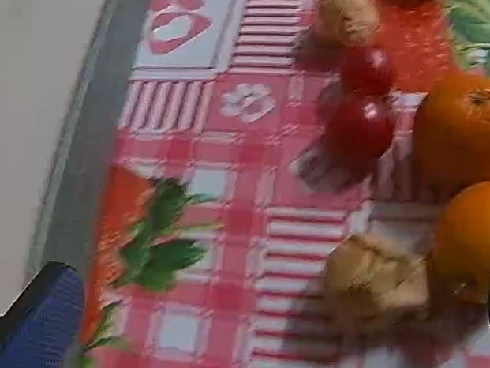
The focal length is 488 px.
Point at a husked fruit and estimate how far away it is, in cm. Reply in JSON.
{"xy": [374, 281], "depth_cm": 11.9}
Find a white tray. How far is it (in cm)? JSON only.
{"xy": [120, 29], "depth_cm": 18.2}
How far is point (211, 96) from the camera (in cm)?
18.9
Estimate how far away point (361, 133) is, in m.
0.154
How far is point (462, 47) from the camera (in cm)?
19.5
